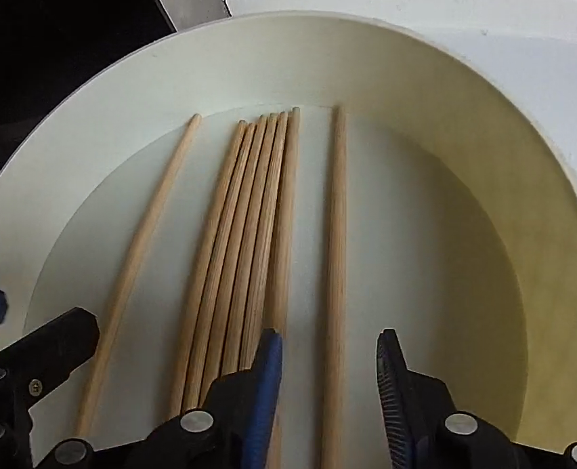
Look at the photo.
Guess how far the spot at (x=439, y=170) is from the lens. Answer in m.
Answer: Approximately 0.178 m.
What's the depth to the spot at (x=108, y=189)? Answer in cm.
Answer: Approximately 23.2 cm.
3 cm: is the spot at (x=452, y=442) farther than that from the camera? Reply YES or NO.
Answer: YES.
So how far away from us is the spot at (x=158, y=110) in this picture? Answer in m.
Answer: Approximately 0.224 m.
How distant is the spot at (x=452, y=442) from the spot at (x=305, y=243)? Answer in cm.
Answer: Approximately 11.9 cm.
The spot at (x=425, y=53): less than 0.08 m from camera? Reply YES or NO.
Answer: NO.
